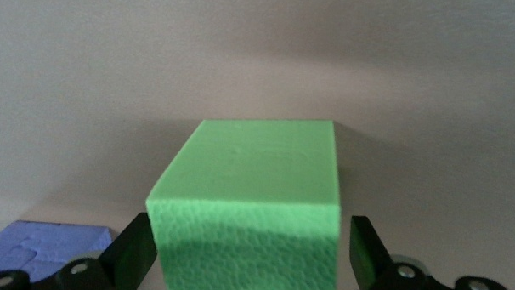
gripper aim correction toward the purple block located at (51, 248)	11.1 centimeters left, 1.5 centimeters down
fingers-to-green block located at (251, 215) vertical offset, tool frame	3.6 centimeters up
